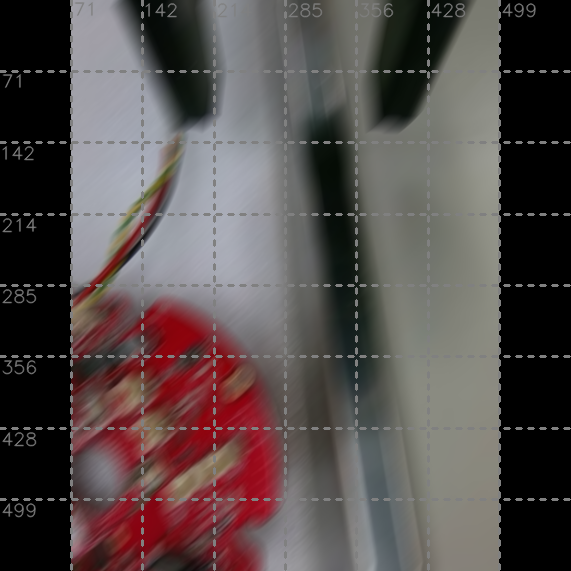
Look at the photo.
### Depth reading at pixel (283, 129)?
5.0 in.

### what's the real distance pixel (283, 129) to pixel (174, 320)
3.0 in.

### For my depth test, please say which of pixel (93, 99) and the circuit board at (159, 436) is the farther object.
Pixel (93, 99).

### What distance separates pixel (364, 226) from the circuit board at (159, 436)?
3.5 in.

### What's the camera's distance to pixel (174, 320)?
3.9 in.

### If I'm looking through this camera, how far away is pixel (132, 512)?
3.7 in.

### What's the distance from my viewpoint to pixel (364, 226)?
4.7 in.

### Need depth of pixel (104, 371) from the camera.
4.0 in.

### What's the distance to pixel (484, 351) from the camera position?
4.2 in.

